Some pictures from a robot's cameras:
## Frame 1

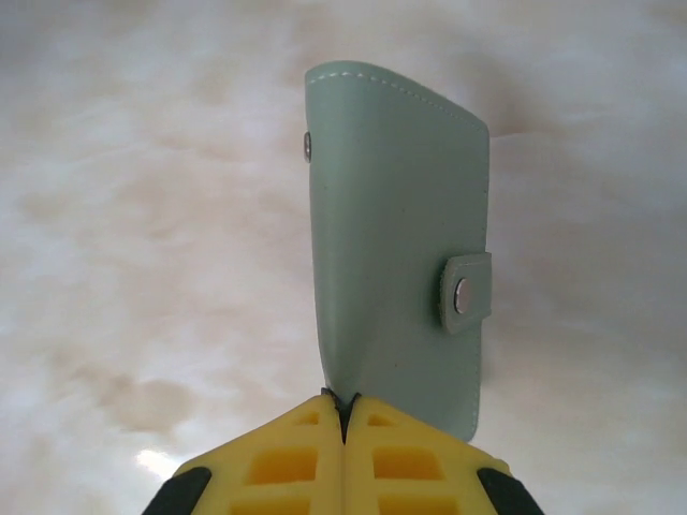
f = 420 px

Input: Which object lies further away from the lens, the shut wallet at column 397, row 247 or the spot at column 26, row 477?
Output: the spot at column 26, row 477
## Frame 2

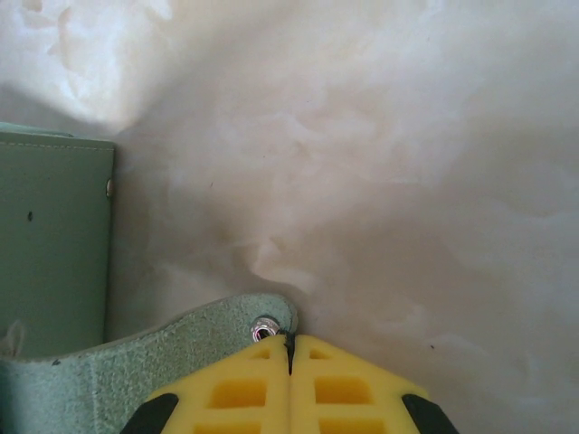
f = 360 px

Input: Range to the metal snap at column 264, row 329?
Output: 98mm
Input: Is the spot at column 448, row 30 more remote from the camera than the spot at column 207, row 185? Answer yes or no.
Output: no
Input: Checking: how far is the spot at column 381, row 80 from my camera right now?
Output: 83mm
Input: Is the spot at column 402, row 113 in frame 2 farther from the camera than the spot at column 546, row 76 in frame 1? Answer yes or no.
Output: no
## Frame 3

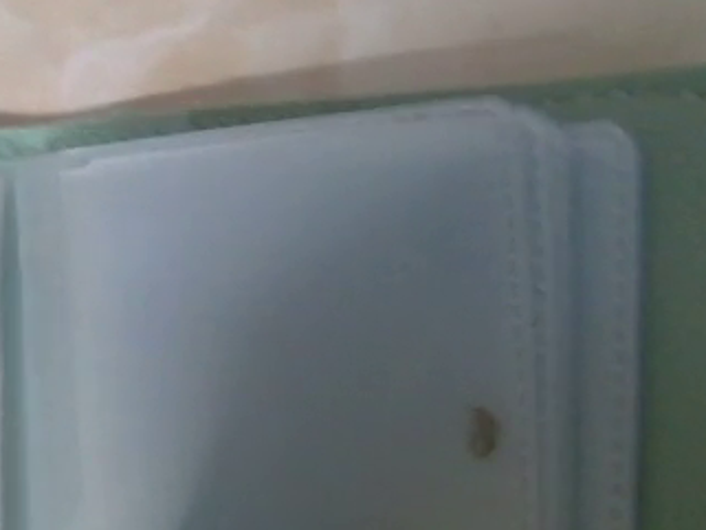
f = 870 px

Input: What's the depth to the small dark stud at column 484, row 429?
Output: 89mm
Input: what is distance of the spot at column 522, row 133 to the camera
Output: 89mm
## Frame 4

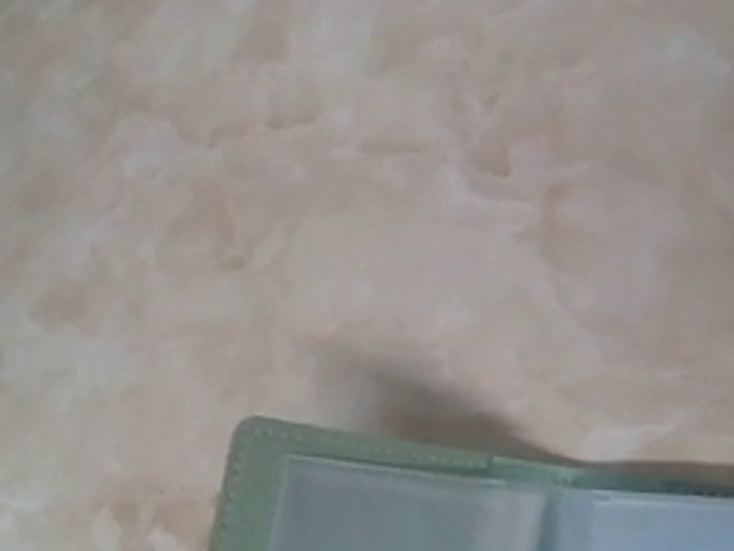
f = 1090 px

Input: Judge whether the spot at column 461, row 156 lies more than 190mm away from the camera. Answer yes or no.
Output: yes
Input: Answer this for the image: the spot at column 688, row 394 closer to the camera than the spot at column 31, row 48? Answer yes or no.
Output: yes
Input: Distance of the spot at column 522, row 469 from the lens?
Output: 250mm
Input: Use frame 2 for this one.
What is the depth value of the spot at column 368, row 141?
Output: 85mm
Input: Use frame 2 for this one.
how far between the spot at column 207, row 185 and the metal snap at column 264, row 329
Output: 45mm
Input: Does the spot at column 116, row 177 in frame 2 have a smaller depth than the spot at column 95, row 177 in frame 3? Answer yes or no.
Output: no
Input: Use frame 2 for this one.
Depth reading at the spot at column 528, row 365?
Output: 73mm
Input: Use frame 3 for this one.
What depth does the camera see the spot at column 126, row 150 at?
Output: 104mm
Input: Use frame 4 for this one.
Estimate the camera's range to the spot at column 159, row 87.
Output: 368mm
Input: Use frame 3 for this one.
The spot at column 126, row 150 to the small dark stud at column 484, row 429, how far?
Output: 53mm
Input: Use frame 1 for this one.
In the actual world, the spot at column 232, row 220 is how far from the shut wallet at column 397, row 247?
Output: 105mm
